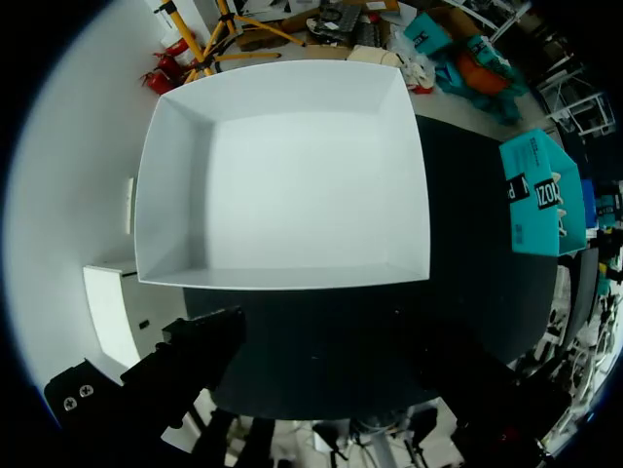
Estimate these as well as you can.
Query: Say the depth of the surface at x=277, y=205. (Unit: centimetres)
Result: Around 34.2 centimetres.
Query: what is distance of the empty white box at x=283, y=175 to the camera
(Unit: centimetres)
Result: 34.1 centimetres.
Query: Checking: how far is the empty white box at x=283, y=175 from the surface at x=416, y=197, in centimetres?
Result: About 21.9 centimetres apart.
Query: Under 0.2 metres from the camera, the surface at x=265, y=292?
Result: No.
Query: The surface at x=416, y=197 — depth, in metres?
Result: Looks like 0.229 metres.
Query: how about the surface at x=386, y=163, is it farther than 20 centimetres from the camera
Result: Yes.
